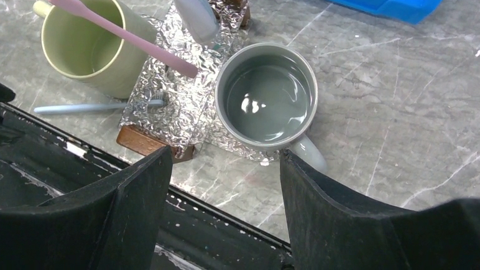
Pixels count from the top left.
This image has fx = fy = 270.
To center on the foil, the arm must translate left.
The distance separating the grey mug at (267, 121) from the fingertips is 173 millimetres.
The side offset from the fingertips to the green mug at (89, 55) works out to 175 millimetres to the left.
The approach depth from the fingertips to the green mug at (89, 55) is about 193 millimetres.
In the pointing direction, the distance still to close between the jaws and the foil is 84 millimetres.
